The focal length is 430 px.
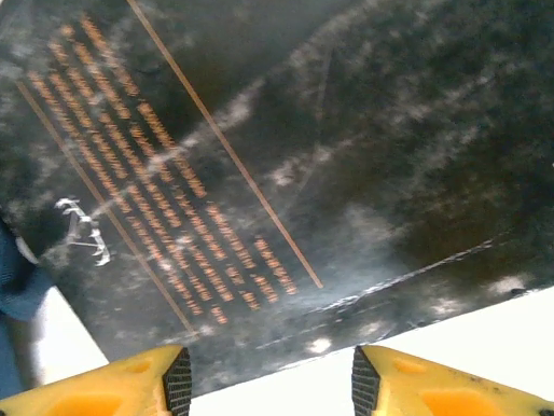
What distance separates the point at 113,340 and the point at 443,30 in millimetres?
154

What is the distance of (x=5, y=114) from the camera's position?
0.143m

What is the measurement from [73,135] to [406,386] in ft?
0.395

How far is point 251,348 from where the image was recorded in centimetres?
13.8

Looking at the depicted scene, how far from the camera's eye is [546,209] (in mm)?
90

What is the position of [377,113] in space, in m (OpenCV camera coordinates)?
(0.023, -0.021, 0.096)

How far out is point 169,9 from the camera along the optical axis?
0.348 ft

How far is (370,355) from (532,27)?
0.230ft

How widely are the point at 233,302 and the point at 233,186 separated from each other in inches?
1.53

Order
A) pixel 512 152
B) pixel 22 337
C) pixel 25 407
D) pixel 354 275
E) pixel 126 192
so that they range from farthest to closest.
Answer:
pixel 22 337 → pixel 126 192 → pixel 354 275 → pixel 512 152 → pixel 25 407

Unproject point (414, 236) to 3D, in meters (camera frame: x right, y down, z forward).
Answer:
(0.033, 0.007, 0.104)

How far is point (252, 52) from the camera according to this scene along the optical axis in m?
0.102

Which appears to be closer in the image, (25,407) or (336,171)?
(25,407)

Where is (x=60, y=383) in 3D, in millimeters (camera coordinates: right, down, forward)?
(-37, 30, 72)

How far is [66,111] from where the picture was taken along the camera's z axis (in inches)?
5.21

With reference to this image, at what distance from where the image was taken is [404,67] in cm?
9.1

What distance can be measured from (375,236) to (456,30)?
0.162ft

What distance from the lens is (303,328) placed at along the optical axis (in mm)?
126

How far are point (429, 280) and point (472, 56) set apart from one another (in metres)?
0.053

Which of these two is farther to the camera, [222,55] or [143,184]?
[143,184]

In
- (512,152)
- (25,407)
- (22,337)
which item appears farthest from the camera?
(22,337)

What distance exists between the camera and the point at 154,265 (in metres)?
0.141
